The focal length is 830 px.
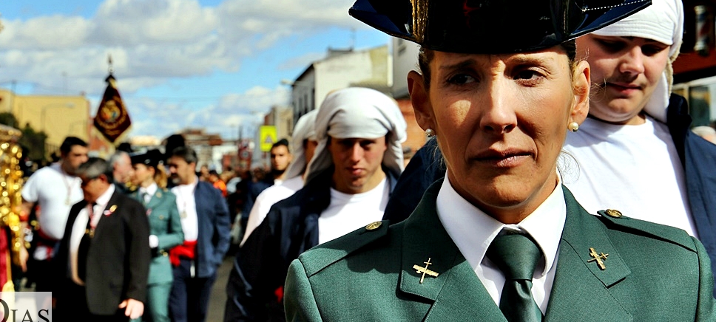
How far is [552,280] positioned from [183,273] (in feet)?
24.3

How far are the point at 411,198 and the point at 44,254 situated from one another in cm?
712

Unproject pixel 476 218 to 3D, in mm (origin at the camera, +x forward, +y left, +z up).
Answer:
(1752, -252, -122)

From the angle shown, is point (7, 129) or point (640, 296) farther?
point (7, 129)

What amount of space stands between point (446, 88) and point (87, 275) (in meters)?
5.92

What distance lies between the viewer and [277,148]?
30.9 ft

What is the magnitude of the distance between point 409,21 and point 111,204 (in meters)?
5.96

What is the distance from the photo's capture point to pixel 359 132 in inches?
164

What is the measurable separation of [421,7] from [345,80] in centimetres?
5130

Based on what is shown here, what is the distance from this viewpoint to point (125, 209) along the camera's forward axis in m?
7.40

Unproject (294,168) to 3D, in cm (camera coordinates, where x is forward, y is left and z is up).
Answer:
(528, 41, -5)

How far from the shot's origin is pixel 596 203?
8.09 feet

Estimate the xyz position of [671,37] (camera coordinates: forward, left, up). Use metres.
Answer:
(2.56, -0.98, 0.39)

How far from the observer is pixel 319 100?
51.5m

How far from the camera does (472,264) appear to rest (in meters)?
1.76

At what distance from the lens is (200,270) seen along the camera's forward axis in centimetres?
879

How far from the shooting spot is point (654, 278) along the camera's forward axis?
1.71m

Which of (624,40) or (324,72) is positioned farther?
(324,72)

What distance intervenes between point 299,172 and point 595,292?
372 centimetres

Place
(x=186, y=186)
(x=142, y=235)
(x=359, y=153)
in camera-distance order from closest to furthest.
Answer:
(x=359, y=153) < (x=142, y=235) < (x=186, y=186)

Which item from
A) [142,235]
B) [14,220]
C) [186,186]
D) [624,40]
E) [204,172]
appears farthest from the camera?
[204,172]

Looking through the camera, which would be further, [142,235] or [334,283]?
[142,235]

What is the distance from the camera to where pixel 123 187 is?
8.81 m
